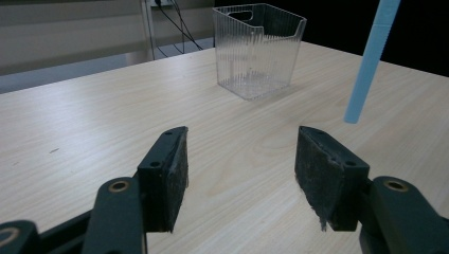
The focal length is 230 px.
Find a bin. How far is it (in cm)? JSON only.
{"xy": [256, 50], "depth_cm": 29.7}
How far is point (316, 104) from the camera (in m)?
0.340
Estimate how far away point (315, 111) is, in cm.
32.3
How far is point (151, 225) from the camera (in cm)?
7.3
